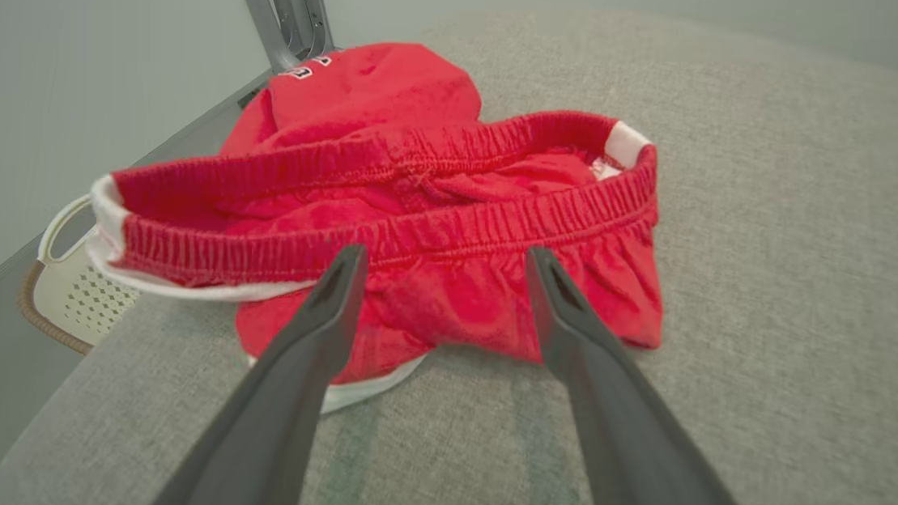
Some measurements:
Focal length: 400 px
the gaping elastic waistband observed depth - 13.0 centimetres.
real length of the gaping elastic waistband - 18.5 centimetres.
